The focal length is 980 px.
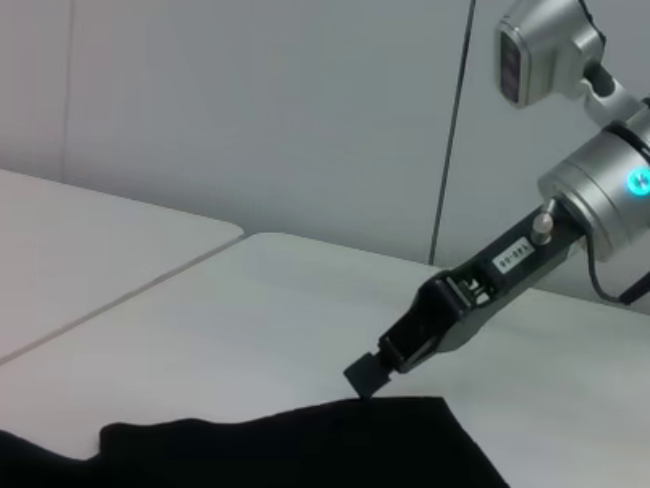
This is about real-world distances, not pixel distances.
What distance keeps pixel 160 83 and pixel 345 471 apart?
54.9 cm

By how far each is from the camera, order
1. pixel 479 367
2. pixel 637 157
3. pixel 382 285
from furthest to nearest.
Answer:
pixel 382 285 > pixel 479 367 > pixel 637 157

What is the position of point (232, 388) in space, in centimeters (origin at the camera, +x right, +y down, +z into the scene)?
(-5.4, 8.4, 58.1)

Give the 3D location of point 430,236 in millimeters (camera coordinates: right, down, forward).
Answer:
(96, -7, 892)

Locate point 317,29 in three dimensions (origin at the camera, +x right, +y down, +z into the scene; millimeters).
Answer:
(-7, -192, 876)

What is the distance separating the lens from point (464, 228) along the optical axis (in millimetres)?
880

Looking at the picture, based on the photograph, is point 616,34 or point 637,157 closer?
point 637,157

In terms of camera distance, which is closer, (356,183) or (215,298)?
(215,298)

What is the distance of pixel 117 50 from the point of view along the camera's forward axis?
3.080ft

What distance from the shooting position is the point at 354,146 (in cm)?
89.2

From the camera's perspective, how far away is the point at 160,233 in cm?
85.6

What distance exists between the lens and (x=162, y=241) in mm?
836

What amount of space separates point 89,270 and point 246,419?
0.251 meters

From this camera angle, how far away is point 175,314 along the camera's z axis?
0.683 m

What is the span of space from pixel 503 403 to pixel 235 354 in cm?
17.0

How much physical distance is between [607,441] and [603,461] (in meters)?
0.027

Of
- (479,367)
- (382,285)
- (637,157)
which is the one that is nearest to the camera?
(637,157)

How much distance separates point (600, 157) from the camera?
49.8cm

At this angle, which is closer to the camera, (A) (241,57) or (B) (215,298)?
(B) (215,298)

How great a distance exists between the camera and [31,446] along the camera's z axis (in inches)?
18.53

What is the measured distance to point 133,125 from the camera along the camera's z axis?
0.954 meters

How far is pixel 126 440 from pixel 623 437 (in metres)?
0.286

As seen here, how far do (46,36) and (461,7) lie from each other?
1.324 feet
